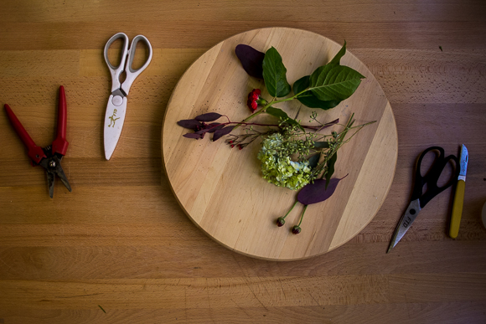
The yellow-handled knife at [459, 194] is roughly 0.6 inches across.
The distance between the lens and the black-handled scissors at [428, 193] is 27.5 inches.
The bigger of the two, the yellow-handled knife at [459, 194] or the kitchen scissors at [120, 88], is the kitchen scissors.
